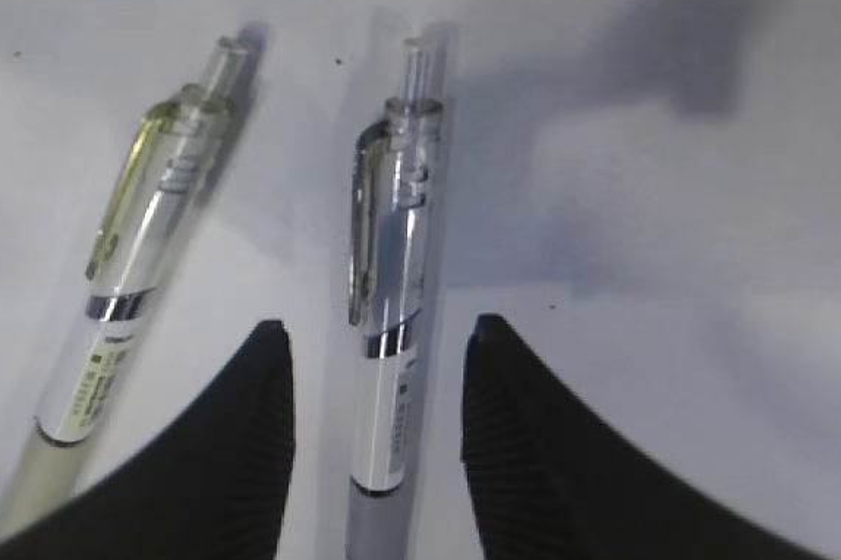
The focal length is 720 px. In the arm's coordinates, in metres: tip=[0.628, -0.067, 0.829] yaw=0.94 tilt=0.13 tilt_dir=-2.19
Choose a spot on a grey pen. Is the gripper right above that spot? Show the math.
Grey pen: pixel (394, 348)
Going straight down, the gripper lands at: (383, 276)
Offset right in the picture ≈ 0.003 m
Offset up in the picture ≈ -0.015 m
Picture right, in the arm's axes = (cos(yaw), sin(yaw)) = (cos(0.94), sin(0.94)) = (0.590, 0.808)
Picture up, in the arm's axes = (-sin(yaw), cos(yaw)) = (-0.808, 0.590)
Move = offset right × picture right + offset up × picture up = 0.003 × (0.590, 0.808) + (-0.015) × (-0.808, 0.590) = (0.014, -0.006) m
Goal = tip + move = (0.628, -0.067) + (0.014, -0.006) = (0.642, -0.073) m
Length of the move = √(0.014² + (-0.006)²) = 0.015 m
Lined up (within 0.02 m)? 0.015 < 0.02, so yes
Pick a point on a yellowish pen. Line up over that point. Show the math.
Yellowish pen: pixel (129, 288)
Going straight down, the gripper lands at: (383, 276)
Offset right in the picture ≈ -0.051 m
Offset up in the picture ≈ -0.005 m
Picture right, in the arm's axes = (cos(yaw), sin(yaw)) = (cos(0.94), sin(0.94)) = (0.590, 0.808)
Picture up, in the arm's axes = (-sin(yaw), cos(yaw)) = (-0.808, 0.590)
Move = offset right × picture right + offset up × picture up = -0.051 × (0.590, 0.808) + (-0.005) × (-0.808, 0.590) = (-0.026, -0.044) m
Goal = tip + move = (0.628, -0.067) + (-0.026, -0.044) = (0.602, -0.111) m
Length of the move = √((-0.026)² + (-0.044)²) = 0.051 m
Already lined up (within 0.02 m)? 0.051 ≥ 0.02, so no
